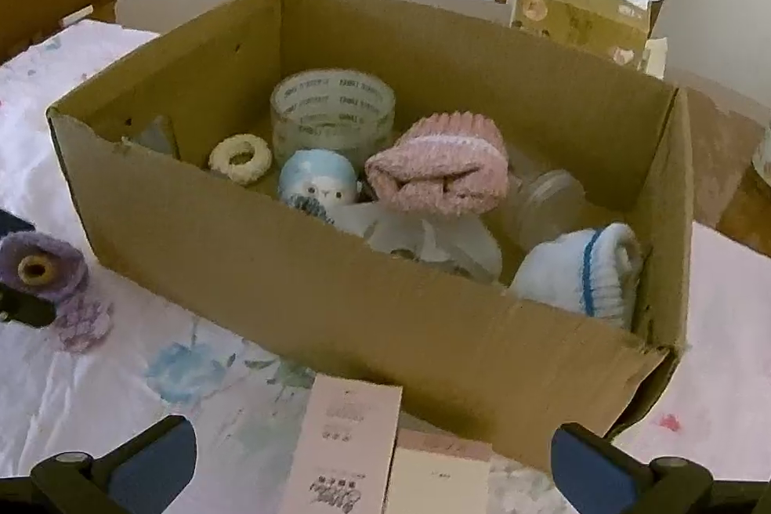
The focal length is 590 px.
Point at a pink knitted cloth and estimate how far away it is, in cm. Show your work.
Pixel: (449, 164)
Edge pixels: (366, 170), (507, 161)
Apparent size = √((507 - 366)² + (170 - 161)²) = 141 px
Physical size ≈ 7.1 cm
Depth = focal length × physical size / apparent size = 590 × 7.1 / 141 = 29.7 cm
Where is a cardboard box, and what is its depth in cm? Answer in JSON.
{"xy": [483, 363], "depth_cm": 21.2}
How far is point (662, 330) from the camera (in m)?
0.193
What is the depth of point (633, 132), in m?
0.335
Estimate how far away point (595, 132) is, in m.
0.349
